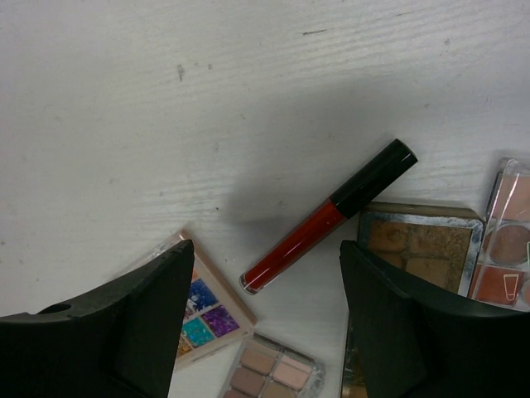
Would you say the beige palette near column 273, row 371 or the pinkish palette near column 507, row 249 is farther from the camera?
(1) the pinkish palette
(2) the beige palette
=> 2
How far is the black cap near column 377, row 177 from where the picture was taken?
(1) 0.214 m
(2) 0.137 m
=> 2
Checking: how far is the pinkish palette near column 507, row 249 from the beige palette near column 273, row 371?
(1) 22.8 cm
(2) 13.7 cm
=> 2
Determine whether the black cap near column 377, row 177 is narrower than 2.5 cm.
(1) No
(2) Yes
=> 2
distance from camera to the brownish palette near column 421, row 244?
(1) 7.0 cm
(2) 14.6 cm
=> 2
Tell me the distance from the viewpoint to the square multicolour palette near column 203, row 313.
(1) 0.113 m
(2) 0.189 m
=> 2
